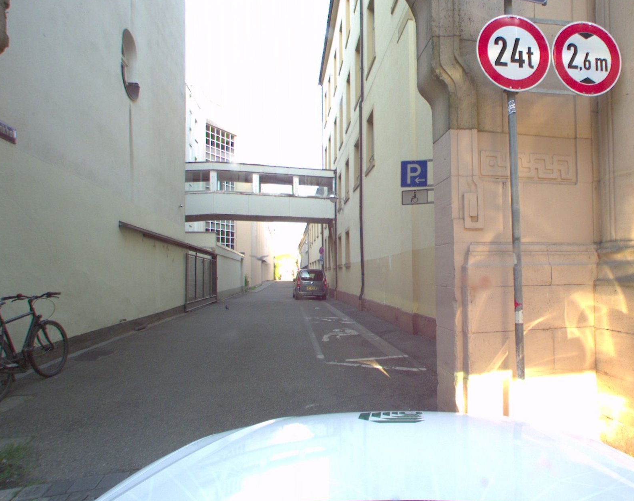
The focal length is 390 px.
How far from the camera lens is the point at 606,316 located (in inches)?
110

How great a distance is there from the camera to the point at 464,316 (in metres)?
2.89

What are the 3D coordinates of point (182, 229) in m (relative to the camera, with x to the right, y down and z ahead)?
(-4.33, -0.66, 14.06)

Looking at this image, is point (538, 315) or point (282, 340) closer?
point (538, 315)

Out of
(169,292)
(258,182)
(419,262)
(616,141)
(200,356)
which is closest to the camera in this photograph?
(616,141)

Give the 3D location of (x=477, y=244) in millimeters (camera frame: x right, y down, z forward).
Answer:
(1314, -48, 3014)

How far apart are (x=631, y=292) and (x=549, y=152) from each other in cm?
135

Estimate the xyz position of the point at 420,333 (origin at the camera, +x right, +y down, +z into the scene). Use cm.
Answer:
(210, 164, 755)

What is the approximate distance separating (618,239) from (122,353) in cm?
727

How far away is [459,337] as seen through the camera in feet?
9.73

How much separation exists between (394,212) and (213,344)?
508 cm

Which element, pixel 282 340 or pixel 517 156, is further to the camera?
pixel 282 340

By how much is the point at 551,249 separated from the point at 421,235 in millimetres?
4582

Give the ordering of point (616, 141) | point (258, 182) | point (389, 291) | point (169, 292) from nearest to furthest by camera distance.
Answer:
1. point (616, 141)
2. point (389, 291)
3. point (169, 292)
4. point (258, 182)

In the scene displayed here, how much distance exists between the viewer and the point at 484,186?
10.1ft

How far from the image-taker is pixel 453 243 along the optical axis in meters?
3.01

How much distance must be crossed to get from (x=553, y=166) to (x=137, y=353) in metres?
6.86

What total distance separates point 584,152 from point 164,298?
36.8 ft

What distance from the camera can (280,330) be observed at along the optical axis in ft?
30.6

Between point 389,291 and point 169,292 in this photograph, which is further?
point 169,292

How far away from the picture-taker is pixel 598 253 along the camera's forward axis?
294 cm

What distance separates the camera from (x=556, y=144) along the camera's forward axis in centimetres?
315

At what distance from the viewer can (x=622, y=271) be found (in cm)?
269
